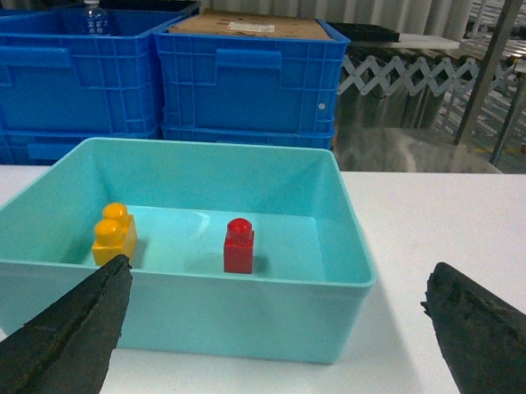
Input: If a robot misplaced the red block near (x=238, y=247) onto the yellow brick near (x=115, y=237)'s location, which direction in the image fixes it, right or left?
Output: right
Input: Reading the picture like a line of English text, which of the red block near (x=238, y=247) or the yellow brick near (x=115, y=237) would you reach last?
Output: the red block
